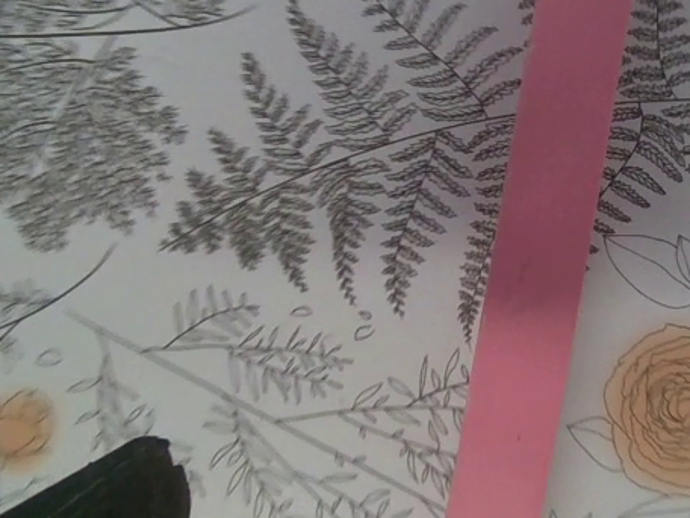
Q: What's the as-the-crow-flies distance from the surface at <575, 61> to the surface at <323, 162>? Tell me briefly.
A: About 6.7 cm, straight-line.
Q: What's the as-the-crow-flies distance from the surface at <180, 158> to the surface at <383, 493>? Tell me briefly.
A: About 10.0 cm, straight-line.
Q: What's the as-the-crow-flies distance from the surface at <341, 15> to the surface at <565, 311>? Tell me briefly.
A: About 9.2 cm, straight-line.
Q: Please tell me the depth of the surface at <565, 311> as seen from the camera. Answer in a sentence.
A: I'd estimate 13.2 cm.
Q: please estimate depth for the surface at <180, 158>
Tell me briefly.
A: About 17.7 cm.
